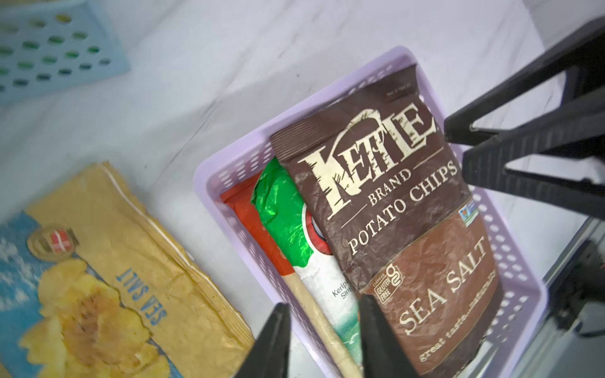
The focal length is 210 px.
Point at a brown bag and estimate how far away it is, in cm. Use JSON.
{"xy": [366, 156], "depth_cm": 19.2}
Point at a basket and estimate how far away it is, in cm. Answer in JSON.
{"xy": [244, 156], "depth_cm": 16.7}
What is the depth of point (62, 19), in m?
0.146
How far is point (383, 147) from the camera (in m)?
0.198
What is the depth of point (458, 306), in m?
0.202
